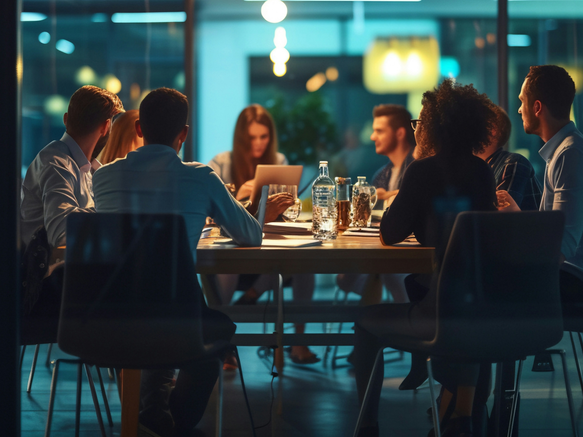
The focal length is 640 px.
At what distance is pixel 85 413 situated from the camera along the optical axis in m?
2.41

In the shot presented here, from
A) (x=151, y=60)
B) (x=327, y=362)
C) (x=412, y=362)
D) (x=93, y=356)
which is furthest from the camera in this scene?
(x=151, y=60)

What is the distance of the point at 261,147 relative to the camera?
153 inches

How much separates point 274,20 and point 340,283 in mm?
1644

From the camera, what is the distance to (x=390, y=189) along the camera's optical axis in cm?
352

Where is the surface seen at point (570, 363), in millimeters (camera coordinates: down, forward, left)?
(498, 2241, -958)

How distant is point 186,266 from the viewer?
5.61 ft

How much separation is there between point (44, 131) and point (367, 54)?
3.94m

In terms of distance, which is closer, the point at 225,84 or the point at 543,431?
the point at 543,431

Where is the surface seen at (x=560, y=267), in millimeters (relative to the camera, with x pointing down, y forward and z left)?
(149, 1991, -823)

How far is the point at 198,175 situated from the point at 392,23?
4.02 m

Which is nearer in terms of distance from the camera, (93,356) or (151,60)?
(93,356)

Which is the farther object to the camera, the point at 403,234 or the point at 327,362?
the point at 327,362

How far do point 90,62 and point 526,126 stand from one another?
2.45 m

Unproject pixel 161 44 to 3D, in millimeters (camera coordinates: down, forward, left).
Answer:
(-1305, 4805, 978)

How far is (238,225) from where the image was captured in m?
1.93

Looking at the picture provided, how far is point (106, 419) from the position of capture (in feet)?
7.72

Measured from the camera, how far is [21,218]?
176 cm

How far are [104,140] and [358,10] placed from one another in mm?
3538

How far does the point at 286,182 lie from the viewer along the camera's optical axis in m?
2.47

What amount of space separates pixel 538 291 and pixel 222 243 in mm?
957

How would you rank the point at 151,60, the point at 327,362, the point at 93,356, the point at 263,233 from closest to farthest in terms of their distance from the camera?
the point at 93,356 → the point at 263,233 → the point at 327,362 → the point at 151,60

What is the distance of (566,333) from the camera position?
6.94 feet
